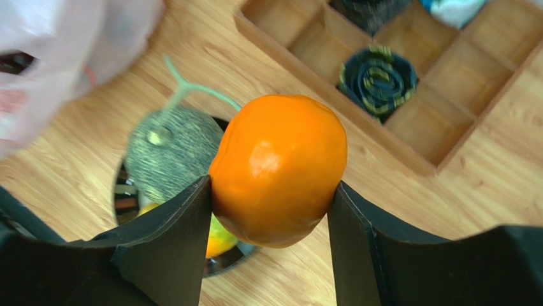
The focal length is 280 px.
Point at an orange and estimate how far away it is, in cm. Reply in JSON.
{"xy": [278, 167], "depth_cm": 11.6}
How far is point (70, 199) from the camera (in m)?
0.409
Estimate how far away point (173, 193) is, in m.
0.292
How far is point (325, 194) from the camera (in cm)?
12.6
